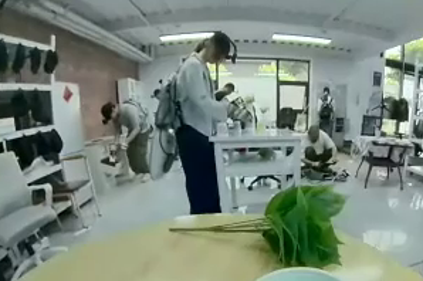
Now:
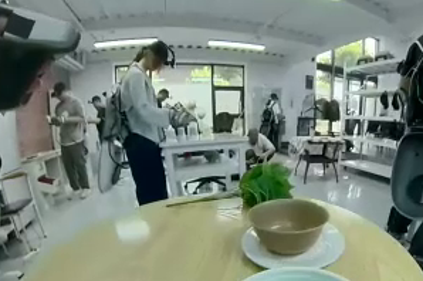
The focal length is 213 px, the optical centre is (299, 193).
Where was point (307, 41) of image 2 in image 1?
[375, 35]
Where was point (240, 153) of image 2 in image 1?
[297, 151]
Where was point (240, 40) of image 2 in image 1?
[305, 34]
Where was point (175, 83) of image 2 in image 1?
[241, 77]
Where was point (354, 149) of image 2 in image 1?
[422, 154]
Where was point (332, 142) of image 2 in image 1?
[400, 145]
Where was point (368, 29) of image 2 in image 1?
out of view
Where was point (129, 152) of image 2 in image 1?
[180, 143]
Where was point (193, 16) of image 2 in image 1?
[257, 9]
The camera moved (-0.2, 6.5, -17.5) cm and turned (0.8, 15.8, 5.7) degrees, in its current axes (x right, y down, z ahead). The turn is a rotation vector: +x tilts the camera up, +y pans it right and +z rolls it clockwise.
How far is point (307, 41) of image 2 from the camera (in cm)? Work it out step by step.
Same point in image 1: (375, 35)
Lens distortion: too large to triangulate
Estimated depth ≈ 413.2 cm
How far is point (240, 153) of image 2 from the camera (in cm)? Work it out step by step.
Same point in image 1: (297, 151)
Lens distortion: small
Without the rotation = (297, 151) rotated by (-0.8, -15.8, -5.7) degrees = (232, 156)
Disparity in x = 232 - 240 = -8 px, too small to triangulate
Estimated depth ≈ 148.2 cm
